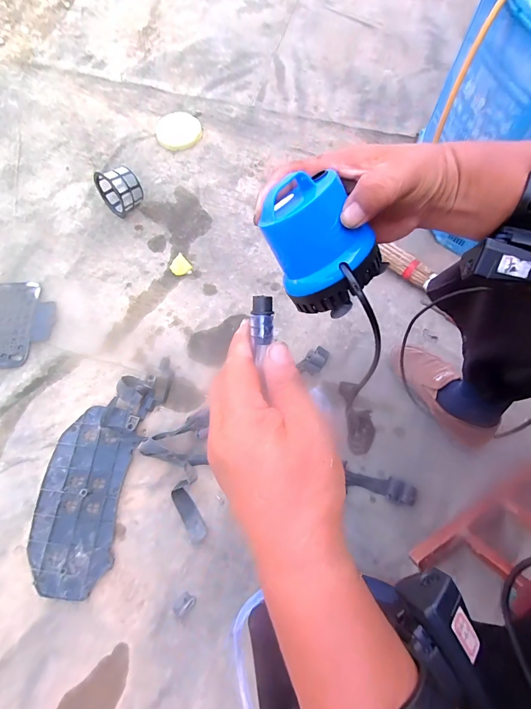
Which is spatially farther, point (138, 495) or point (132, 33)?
point (132, 33)

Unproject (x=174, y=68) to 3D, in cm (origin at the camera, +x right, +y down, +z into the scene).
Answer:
(-29.5, -92.4, 111.3)

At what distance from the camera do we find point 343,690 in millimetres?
165

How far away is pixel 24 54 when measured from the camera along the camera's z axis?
1168mm

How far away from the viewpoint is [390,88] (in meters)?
1.067

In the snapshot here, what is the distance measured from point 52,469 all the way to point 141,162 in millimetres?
848

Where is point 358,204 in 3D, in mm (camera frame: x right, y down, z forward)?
(62, -100, 229)

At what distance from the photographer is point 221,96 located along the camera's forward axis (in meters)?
1.070

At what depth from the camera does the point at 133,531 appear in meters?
0.679

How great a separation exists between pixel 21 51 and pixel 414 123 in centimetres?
132.9

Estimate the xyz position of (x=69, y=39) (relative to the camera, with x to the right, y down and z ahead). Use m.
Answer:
(-0.670, -1.074, 1.175)

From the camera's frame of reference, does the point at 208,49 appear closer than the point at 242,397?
No

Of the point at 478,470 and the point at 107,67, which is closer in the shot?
the point at 478,470

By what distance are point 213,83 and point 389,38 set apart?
1.953 feet

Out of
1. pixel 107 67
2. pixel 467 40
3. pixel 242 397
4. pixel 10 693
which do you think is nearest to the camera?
pixel 242 397

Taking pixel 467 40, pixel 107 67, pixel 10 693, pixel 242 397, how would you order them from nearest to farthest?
1. pixel 242 397
2. pixel 10 693
3. pixel 467 40
4. pixel 107 67

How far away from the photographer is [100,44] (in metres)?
1.183

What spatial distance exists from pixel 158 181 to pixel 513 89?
819 mm

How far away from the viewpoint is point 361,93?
3.507 ft

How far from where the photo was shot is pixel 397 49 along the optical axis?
43.89 inches

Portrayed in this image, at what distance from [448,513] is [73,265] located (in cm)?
101.5

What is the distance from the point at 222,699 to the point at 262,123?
135.4 cm

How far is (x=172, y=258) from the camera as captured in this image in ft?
2.906
